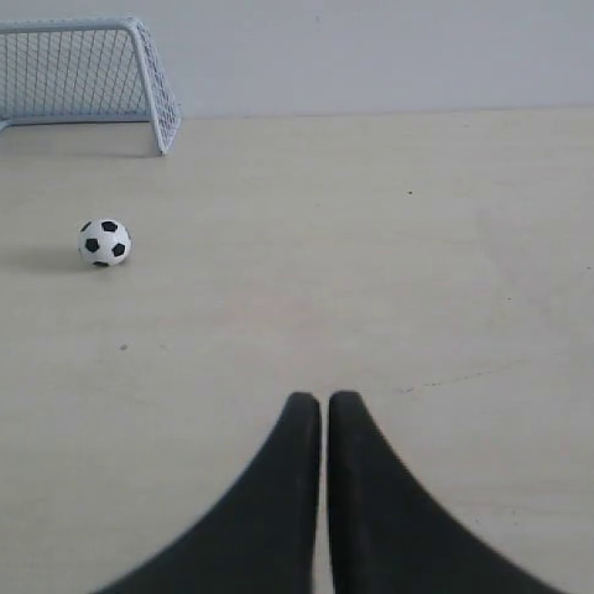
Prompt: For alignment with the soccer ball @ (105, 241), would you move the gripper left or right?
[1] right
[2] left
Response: 2

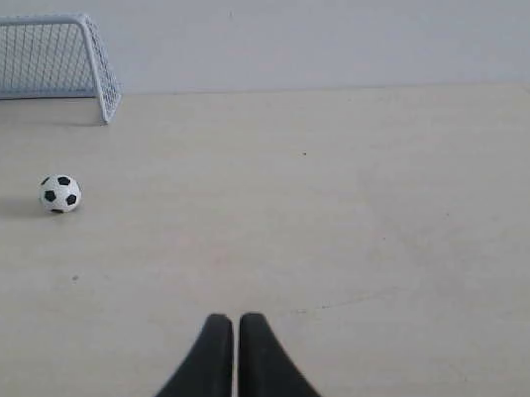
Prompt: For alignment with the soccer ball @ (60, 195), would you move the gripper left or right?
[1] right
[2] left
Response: 2

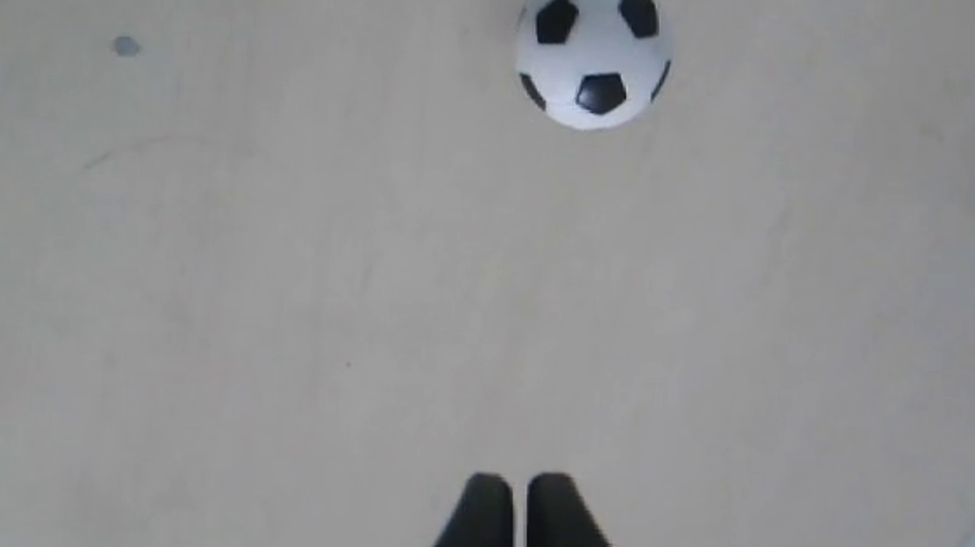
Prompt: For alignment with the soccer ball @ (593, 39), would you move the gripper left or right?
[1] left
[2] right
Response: 2

